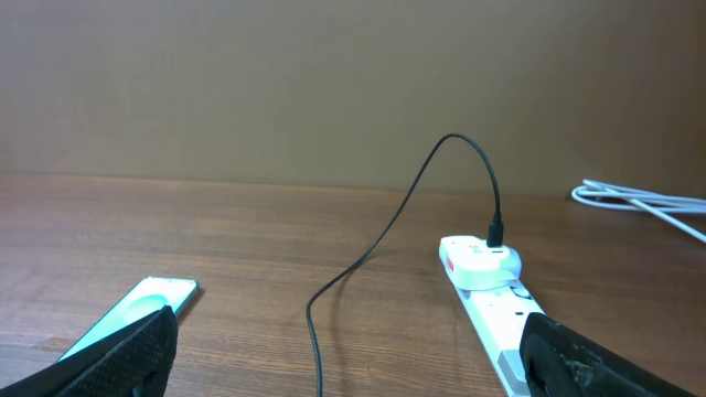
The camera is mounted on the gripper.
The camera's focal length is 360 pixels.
I need to move sideways to line up with the phone, and the move is 20.3 cm left.
Compared with the jaws, the white adapter at (483, 268) is off to the right.
Ignoring sideways offset, the phone is ahead of the fingertips along the gripper's axis by 22.6 cm.
